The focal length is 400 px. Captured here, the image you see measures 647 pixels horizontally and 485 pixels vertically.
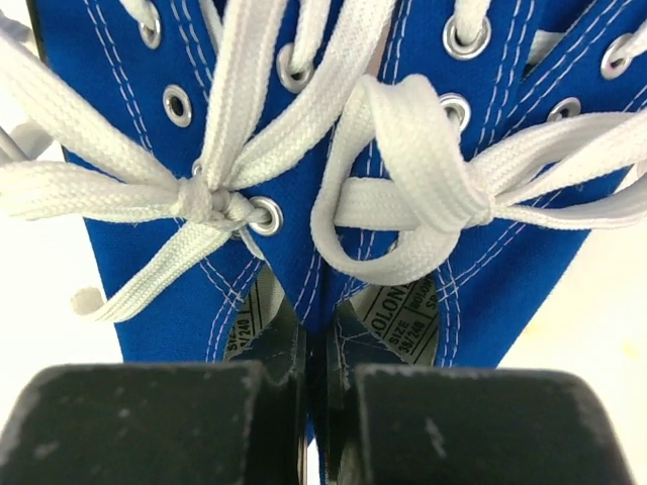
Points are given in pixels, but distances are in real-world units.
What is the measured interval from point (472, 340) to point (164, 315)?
10.8 centimetres

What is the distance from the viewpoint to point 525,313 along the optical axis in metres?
0.135

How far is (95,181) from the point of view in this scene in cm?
8.2

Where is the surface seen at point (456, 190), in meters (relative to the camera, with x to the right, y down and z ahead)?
(0.026, -0.010, 0.077)

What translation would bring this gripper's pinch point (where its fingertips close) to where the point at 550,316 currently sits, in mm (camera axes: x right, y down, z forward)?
(129, 24, 70)

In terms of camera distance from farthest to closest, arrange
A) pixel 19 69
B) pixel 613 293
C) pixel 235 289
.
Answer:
1. pixel 613 293
2. pixel 235 289
3. pixel 19 69

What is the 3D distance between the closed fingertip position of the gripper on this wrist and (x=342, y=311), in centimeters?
4.1

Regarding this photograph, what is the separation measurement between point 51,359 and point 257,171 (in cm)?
25.1

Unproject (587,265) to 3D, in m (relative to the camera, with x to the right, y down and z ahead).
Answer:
(0.142, 0.012, 0.210)

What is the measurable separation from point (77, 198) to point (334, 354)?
0.062m

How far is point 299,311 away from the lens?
0.107m

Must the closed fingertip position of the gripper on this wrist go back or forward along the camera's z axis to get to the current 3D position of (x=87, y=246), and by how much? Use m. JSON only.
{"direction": "forward", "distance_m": 0.083}

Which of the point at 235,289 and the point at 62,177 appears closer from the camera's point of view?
the point at 62,177

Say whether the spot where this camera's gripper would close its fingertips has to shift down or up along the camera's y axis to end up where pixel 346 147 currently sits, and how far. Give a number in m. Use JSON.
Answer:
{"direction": "up", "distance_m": 0.038}

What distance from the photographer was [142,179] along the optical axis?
87mm

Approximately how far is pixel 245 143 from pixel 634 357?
250 mm

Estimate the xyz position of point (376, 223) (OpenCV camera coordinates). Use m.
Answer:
(0.012, -0.005, 0.092)

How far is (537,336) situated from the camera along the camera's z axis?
0.223 m

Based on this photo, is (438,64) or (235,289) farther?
(235,289)

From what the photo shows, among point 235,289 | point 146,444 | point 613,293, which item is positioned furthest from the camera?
point 613,293

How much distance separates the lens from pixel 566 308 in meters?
0.217

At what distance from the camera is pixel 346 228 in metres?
0.101

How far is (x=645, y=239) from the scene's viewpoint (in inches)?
8.04

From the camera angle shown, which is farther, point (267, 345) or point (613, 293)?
point (613, 293)

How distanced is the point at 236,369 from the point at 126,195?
64 millimetres

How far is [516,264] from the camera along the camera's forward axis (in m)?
0.128
